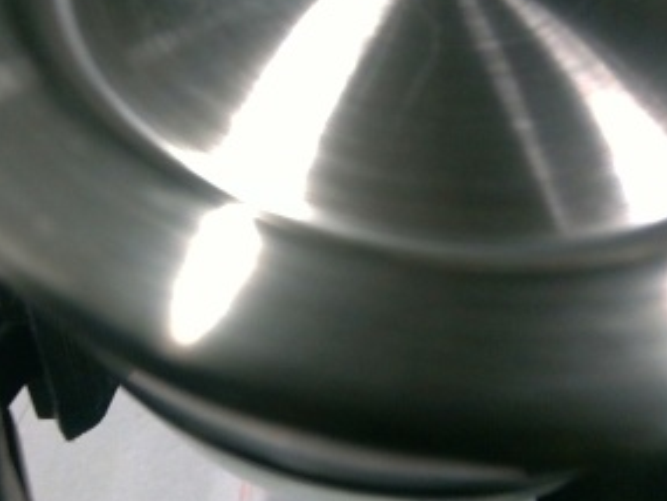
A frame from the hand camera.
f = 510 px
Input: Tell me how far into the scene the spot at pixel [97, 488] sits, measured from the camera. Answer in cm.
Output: Around 18.4cm.
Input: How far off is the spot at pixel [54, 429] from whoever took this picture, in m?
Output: Roughly 0.193m.
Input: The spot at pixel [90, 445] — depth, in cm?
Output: The depth is 19.1cm.
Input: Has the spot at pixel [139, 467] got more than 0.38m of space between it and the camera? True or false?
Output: false
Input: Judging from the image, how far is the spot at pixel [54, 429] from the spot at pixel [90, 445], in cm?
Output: 1.6cm
